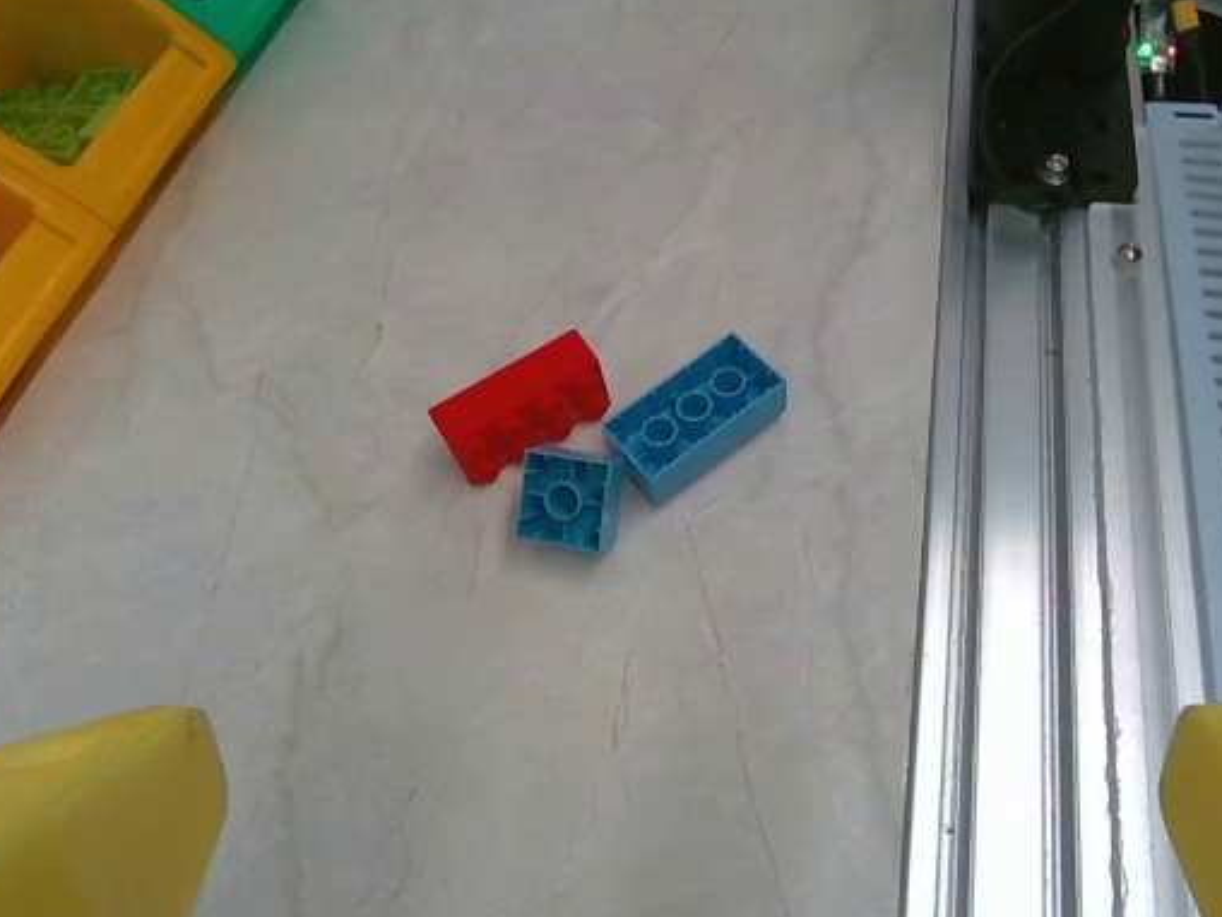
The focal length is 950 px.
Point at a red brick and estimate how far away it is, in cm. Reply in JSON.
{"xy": [518, 403], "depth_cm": 34.5}
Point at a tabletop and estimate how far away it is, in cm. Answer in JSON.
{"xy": [410, 109], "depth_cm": 49.3}
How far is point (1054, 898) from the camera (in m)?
0.27
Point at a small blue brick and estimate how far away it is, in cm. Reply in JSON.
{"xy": [568, 497], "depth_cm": 33.3}
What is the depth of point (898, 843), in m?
0.28
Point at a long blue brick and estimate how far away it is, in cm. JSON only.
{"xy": [696, 415], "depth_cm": 35.6}
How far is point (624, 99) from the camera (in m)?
0.48
